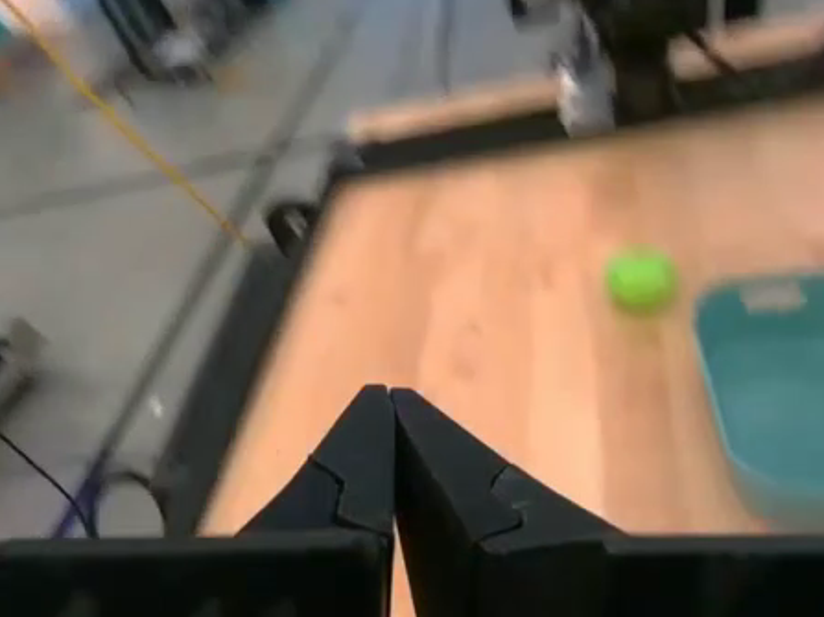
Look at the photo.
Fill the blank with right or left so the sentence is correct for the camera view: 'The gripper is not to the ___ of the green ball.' Right.
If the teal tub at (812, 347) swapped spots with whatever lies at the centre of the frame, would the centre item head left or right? Right.
